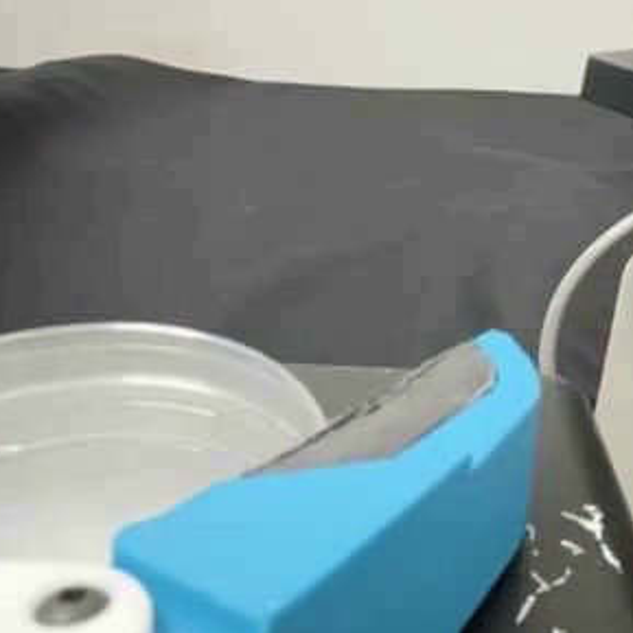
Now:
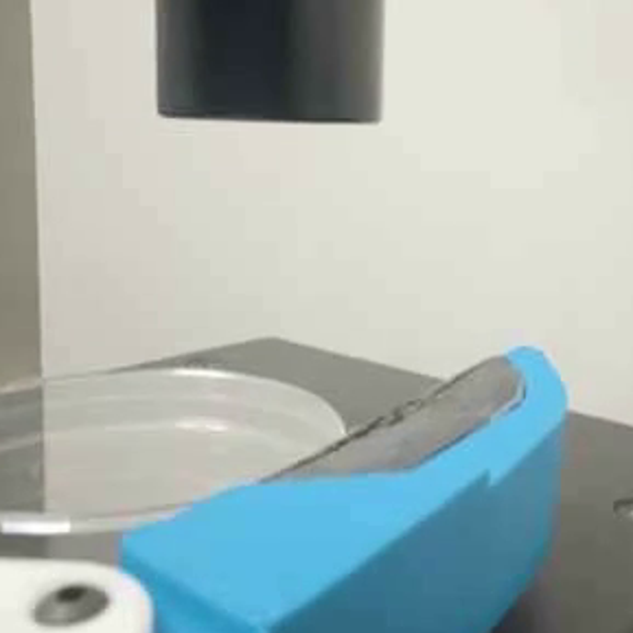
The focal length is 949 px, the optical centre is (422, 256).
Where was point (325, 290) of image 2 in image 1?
out of view
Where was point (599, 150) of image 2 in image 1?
out of view
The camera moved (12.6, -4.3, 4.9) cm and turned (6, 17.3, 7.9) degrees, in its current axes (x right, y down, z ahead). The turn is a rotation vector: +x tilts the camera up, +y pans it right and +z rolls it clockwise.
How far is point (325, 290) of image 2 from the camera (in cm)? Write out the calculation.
Same point in image 1: out of view, so can't triangulate
Depth ≈ 63.7 cm
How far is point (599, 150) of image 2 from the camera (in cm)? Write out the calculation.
Same point in image 1: out of view, so can't triangulate
Depth ≈ 52.1 cm
